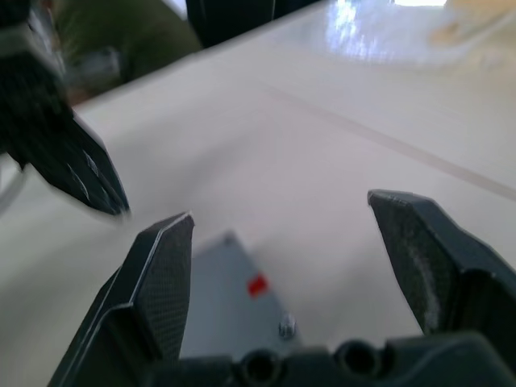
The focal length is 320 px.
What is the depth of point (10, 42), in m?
0.145
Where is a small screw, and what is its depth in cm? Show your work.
Position in the image: (287, 324)
Edge pixels: (287, 314), (287, 339)
Size in the image = 339 - 314 = 25 px
True size ≈ 1.3 cm
Depth = focal length * true size / size in the image = 320 * 1.3 / 25 = 16.6 cm
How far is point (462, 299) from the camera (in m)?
0.062
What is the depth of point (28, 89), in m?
0.155
